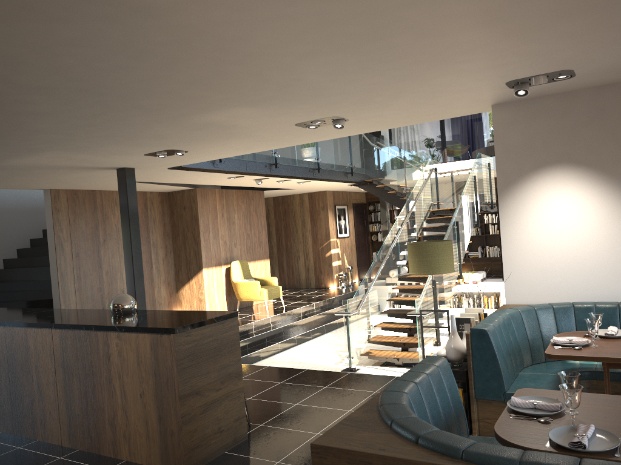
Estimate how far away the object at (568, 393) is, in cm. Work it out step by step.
Edges: (560, 371), (571, 415)
True size ≈ 22.2 cm
Size in pixels = √((571 − 560)² + (415 − 371)²) = 45 px
Focal length ≈ 540 px
Distance = focal length × true size / size in pixels = 540 × 22.2 / 45 = 266.4 cm
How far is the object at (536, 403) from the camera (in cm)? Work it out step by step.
Edges: (506, 402), (564, 409)
True size ≈ 28.9 cm
Size in pixels = √((564 − 506)² + (409 − 402)²) = 58 px
Distance = focal length × true size / size in pixels = 540 × 28.9 / 58 = 269.1 cm
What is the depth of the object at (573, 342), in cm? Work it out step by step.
Edges: (550, 341), (591, 341)
True size ≈ 29.6 cm
Size in pixels = 591 − 550 = 41 px
Distance = focal length × true size / size in pixels = 540 × 29.6 / 41 = 389.9 cm
